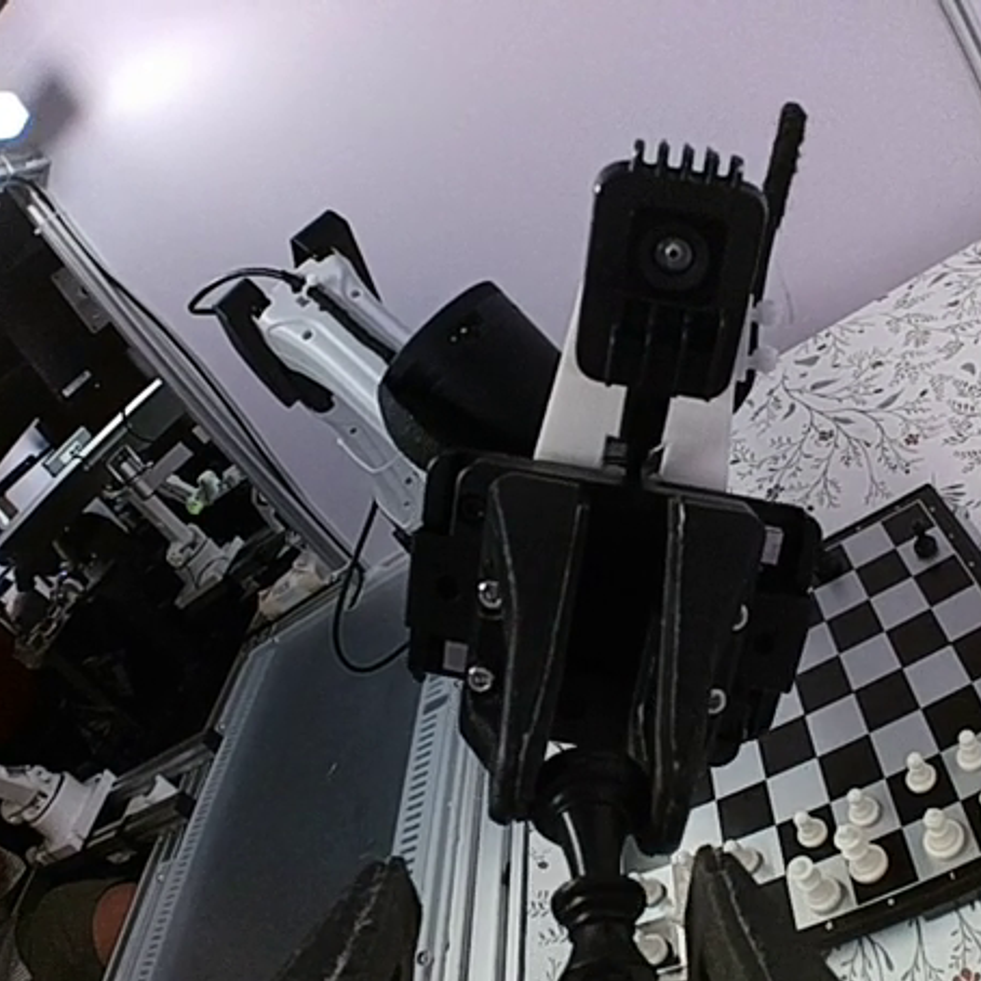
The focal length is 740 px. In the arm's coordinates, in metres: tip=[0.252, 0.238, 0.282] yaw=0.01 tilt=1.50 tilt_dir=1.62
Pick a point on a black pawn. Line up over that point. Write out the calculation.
Black pawn: at (925, 545)
Where the gripper would land: below the picture
Error right in the picture: about 0.131 m
Error up in the picture: about 0.304 m
Picture right, in the arm's axes = (cos(yaw), sin(yaw)) = (cos(0.01), sin(0.01)) = (1.000, 0.010)
Picture up, in the arm's axes = (-sin(yaw), cos(yaw)) = (-0.010, 1.000)
Move = error right * picture right + error up * picture up = 0.131 * (1.000, 0.010) + 0.304 * (-0.010, 1.000) = (0.128, 0.305) m
Target = tip + move = (0.252, 0.238) + (0.128, 0.305) = (0.380, 0.543) m
Distance to move = sqrt(0.128^2 + 0.305^2) = 0.331 m
Lined up to begin with (within 0.02 m)? 0.331 >= 0.02, so no
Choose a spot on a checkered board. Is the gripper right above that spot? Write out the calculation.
Checkered board: at (925, 653)
Where the gripper would land: below the picture
Error right in the picture: about 0.093 m
Error up in the picture: about 0.228 m
Picture right, in the arm's axes = (cos(yaw), sin(yaw)) = (cos(0.01), sin(0.01)) = (1.000, 0.010)
Picture up, in the arm's axes = (-sin(yaw), cos(yaw)) = (-0.010, 1.000)
Move = error right * picture right + error up * picture up = 0.093 * (1.000, 0.010) + 0.228 * (-0.010, 1.000) = (0.091, 0.229) m
Target = tip + move = (0.252, 0.238) + (0.091, 0.229) = (0.343, 0.467) m
Distance to move = sqrt(0.091^2 + 0.229^2) = 0.246 m
Lined up (within 0.02 m)? 0.246 >= 0.02, so no
